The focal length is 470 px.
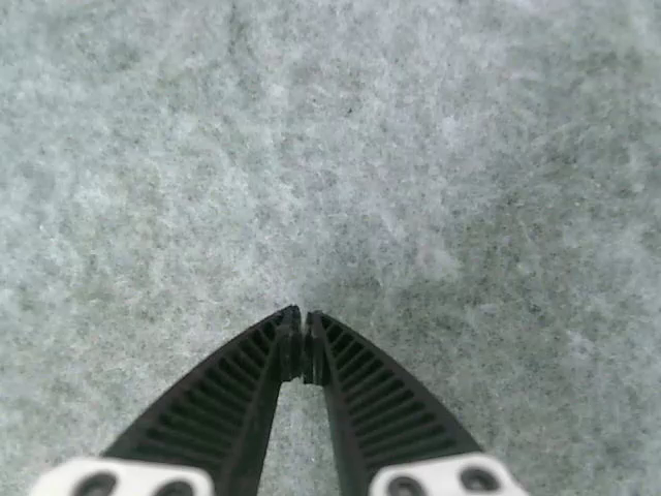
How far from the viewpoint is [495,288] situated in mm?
135

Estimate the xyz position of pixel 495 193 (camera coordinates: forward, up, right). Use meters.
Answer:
(0.137, 0.014, 0.050)

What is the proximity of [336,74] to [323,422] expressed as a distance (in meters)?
0.102

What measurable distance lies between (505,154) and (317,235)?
0.195 ft

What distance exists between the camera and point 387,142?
0.139 metres

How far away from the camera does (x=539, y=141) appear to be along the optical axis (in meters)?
0.137

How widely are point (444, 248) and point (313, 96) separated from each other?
59 millimetres

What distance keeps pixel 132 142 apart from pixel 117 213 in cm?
2.2

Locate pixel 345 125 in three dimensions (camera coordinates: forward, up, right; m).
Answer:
(0.139, 0.035, 0.006)

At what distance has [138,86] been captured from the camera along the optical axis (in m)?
0.144

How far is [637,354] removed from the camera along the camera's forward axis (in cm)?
13.1

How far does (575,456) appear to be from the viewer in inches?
5.16

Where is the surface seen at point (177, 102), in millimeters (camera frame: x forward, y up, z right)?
(143, 43, -45)

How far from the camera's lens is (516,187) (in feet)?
0.448

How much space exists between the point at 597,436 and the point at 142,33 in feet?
0.581

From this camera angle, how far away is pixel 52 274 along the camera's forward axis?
0.468 feet

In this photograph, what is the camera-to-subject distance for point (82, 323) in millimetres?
141
